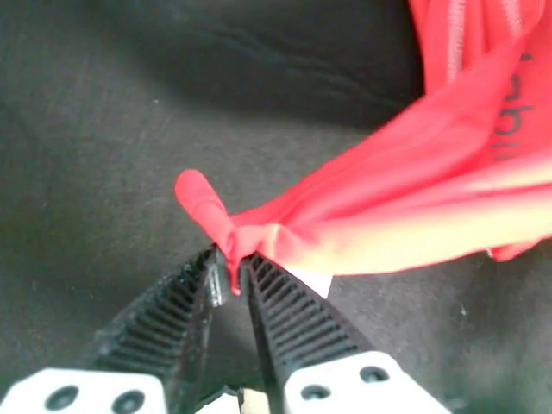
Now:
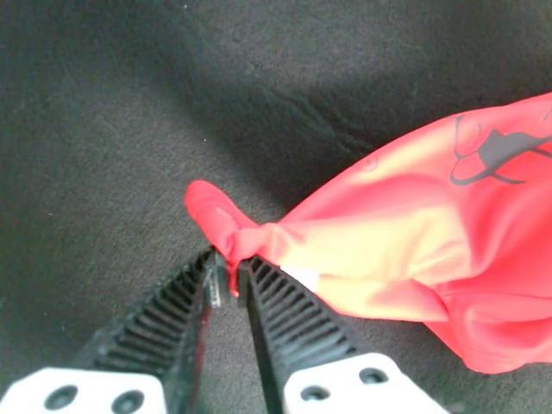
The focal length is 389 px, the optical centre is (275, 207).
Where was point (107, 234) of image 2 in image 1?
[99, 208]
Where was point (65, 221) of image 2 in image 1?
[60, 206]
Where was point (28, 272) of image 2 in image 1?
[46, 257]
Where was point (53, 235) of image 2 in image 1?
[54, 222]
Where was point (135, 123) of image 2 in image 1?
[87, 102]
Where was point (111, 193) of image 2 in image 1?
[89, 172]
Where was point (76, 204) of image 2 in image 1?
[63, 190]
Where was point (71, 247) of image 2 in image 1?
[73, 228]
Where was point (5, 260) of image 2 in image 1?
[23, 252]
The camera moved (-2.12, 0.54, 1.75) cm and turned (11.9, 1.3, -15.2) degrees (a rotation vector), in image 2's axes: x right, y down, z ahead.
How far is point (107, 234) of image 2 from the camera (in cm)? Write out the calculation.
Same point in image 1: (99, 208)
Lens distortion: small
Without the rotation = (99, 208) rotated by (-11.9, -1.3, 15.2) degrees = (82, 240)
Parallax in x = 82 - 107 = -25 px
Pixels from centre = 82 - 275 = -193 px
Depth = (focal length · move right - pixels from centre · move ahead) / parallax = (389 · (-2.12) - (-193) · 1.75) / (-25) = (-824.68 - (-337.75)) / (-25) = -486.93 / (-25) = 19.5 cm
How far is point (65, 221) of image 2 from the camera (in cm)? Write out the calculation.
Same point in image 1: (60, 206)
Lens distortion: small
Without the rotation = (60, 206) rotated by (-11.9, -1.3, 15.2) degrees = (44, 228)
Parallax in x = 44 - 65 = -21 px
Pixels from centre = 44 - 275 = -231 px
Depth = (focal length · move right - pixels from centre · move ahead) / parallax = (389 · (-2.12) - (-231) · 1.75) / (-21) = (-824.68 - (-404.25)) / (-21) = -420.43 / (-21) = 20.0 cm
